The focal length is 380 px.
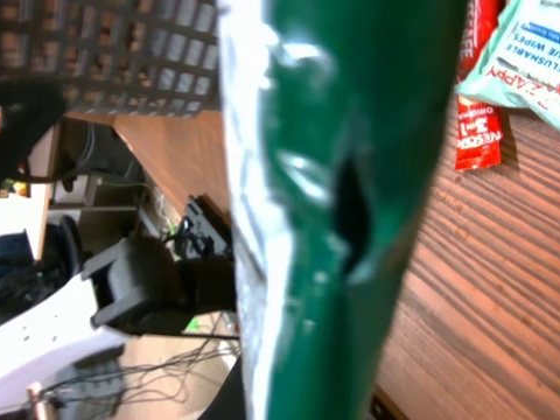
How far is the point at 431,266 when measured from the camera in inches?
11.10

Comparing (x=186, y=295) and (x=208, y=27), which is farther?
(x=208, y=27)

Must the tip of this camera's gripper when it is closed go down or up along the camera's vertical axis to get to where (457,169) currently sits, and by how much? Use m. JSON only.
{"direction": "up", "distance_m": 0.063}

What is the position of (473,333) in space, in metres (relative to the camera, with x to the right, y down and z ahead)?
(0.134, 0.085, 0.259)

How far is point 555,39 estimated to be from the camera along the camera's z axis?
199 millimetres

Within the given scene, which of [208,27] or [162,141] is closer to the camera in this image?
[208,27]

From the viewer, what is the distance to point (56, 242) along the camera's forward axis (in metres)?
2.220

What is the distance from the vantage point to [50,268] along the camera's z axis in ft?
7.013

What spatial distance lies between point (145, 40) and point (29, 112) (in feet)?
0.711

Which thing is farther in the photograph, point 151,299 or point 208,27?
point 208,27

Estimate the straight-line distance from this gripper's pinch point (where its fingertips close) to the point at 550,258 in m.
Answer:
0.209

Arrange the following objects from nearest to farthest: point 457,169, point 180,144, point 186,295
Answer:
point 457,169 < point 186,295 < point 180,144

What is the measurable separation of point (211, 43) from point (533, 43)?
1.026 feet

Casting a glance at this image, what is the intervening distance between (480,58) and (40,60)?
13.49 inches

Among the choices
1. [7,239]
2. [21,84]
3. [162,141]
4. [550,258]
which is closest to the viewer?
[21,84]

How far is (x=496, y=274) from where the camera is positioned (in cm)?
24.8

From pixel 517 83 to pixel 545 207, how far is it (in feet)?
0.253

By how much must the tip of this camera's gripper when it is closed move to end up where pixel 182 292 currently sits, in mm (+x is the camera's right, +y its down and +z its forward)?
(-87, 39, 242)

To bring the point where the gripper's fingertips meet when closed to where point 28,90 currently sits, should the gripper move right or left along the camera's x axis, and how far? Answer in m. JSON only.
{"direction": "left", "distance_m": 0.124}

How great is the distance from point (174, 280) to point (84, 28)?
234 millimetres

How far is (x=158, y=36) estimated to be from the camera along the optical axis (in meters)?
0.373

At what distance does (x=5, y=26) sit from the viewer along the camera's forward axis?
0.945 feet

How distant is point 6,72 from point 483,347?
418mm

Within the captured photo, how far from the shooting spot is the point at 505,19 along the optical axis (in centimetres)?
22.2

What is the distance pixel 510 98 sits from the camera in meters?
0.218

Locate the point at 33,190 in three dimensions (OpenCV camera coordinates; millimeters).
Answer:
(-1278, -100, 1959)

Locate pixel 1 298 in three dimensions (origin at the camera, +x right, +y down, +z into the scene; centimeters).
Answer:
(-151.7, 48.1, 206.0)
